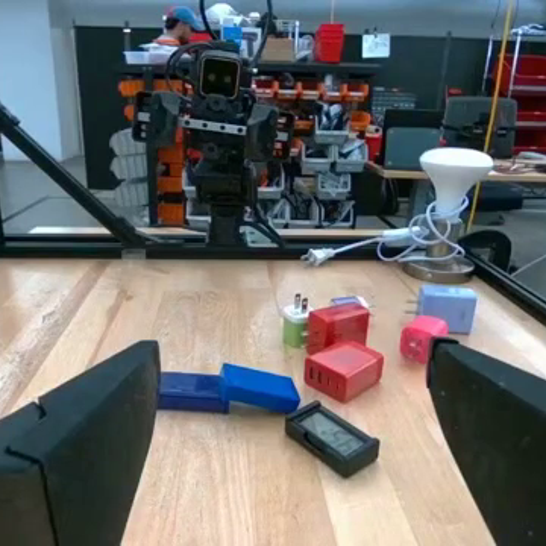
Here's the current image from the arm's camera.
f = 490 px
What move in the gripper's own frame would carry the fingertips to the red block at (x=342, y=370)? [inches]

2.8 right, 6.3 down and 10.2 forward

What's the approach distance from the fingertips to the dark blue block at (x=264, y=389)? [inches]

9.2

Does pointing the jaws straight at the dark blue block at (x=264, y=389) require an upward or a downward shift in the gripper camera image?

down

